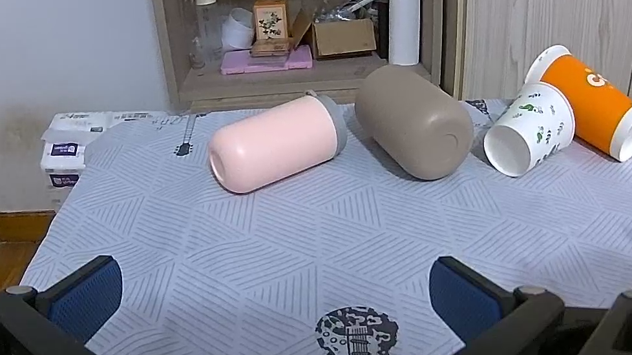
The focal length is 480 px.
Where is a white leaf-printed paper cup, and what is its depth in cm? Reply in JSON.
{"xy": [530, 131], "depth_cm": 37.8}
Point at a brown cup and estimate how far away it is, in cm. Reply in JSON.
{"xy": [413, 124], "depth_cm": 38.2}
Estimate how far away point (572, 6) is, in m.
0.686
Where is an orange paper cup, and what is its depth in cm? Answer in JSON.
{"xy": [587, 110], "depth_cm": 41.4}
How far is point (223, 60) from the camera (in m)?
0.951
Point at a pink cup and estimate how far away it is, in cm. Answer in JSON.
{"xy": [274, 150], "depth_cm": 40.2}
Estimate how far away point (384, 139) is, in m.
0.417
